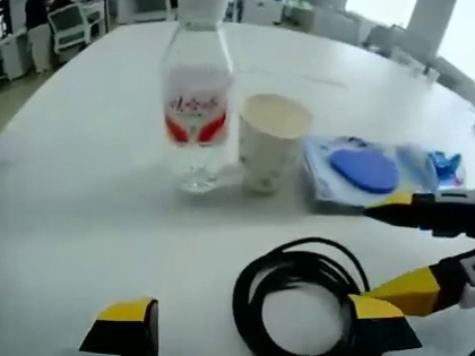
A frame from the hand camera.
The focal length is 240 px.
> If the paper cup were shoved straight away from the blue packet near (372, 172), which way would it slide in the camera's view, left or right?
left
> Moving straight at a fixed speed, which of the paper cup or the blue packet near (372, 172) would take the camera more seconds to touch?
the blue packet
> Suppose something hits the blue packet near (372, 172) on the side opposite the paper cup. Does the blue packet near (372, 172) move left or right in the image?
left
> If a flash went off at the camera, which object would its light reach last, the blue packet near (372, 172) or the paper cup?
the blue packet
